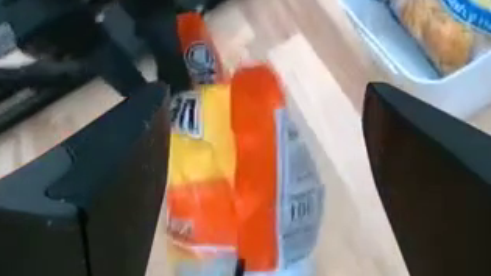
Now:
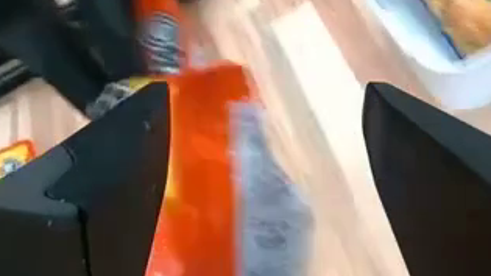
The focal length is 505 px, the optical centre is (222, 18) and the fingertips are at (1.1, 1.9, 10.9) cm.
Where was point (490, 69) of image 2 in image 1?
[466, 81]
